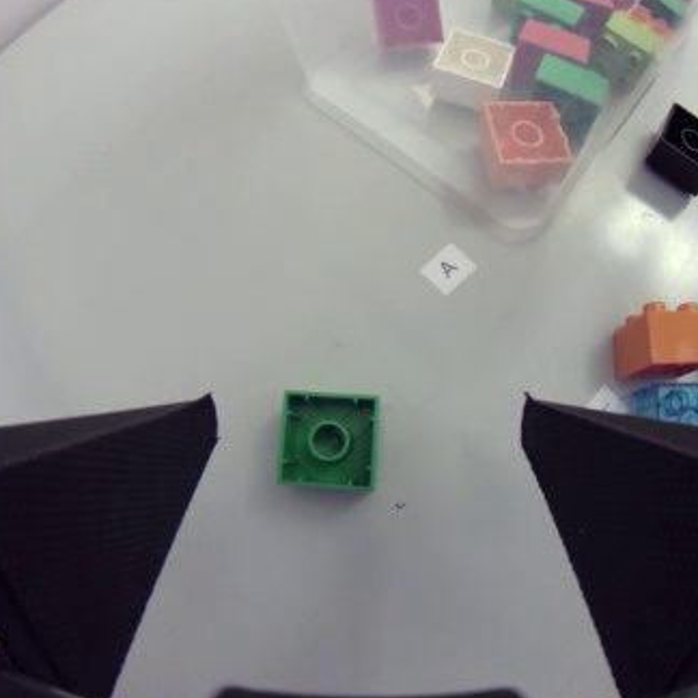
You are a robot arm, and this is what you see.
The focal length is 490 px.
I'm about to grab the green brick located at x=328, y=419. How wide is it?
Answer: The green brick located at x=328, y=419: about 3.1 centimeters.
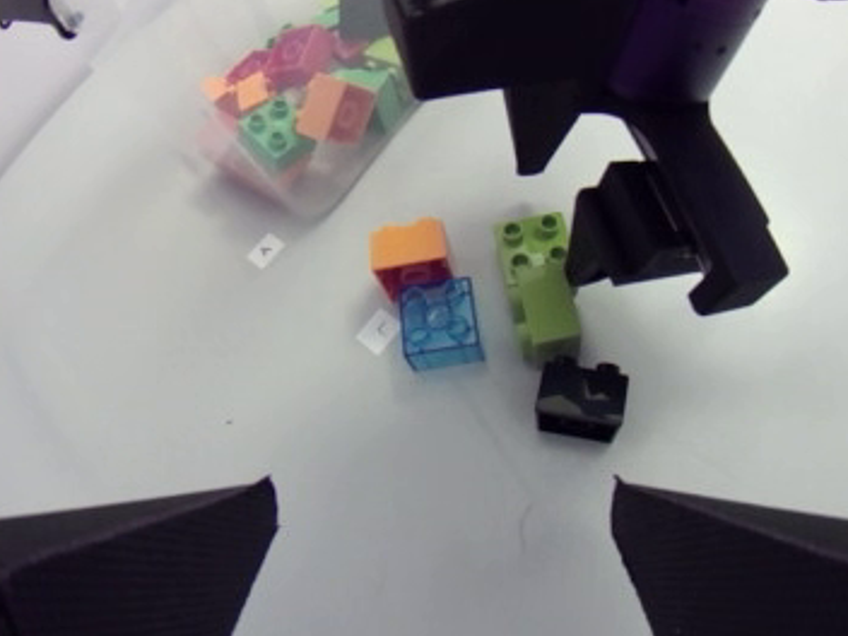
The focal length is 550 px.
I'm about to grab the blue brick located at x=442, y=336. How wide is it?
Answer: The blue brick located at x=442, y=336: about 2.9 centimeters.
